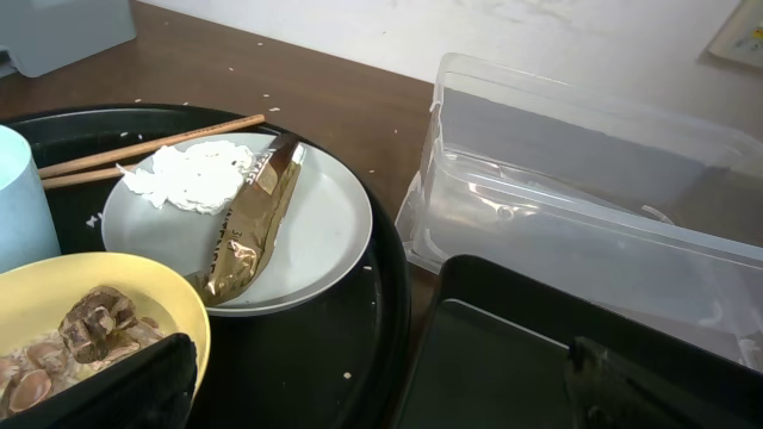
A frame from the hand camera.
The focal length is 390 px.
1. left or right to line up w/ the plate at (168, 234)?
From what I can see, left.
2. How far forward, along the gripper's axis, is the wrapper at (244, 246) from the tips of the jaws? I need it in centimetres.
Approx. 14.5 centimetres.
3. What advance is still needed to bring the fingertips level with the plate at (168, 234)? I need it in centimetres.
Around 17.3 centimetres to go.
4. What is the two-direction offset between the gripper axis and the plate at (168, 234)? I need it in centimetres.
The sideways and vertical offset from the gripper's axis to the plate at (168, 234) is 15.2 centimetres to the left and 5.7 centimetres down.
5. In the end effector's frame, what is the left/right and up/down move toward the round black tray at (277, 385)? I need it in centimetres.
Move 5.8 centimetres to the left and 11.0 centimetres down.
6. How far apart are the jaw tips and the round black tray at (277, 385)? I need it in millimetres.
152 millimetres in a straight line.
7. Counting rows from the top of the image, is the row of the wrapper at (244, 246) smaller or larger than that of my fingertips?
The row number is smaller for the wrapper at (244, 246).
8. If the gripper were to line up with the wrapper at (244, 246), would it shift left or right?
It's left for the wrapper at (244, 246).
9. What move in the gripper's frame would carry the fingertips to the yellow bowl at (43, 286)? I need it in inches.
In the end effector's own frame, reaching the yellow bowl at (43, 286) takes a move of 6.8 inches to the left, 1.8 inches down and 3.5 inches forward.
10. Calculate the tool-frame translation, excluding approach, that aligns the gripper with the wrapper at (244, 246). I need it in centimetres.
Aligning the claw with the wrapper at (244, 246) in the tool frame takes 8.7 centimetres to the left and 5.1 centimetres down.
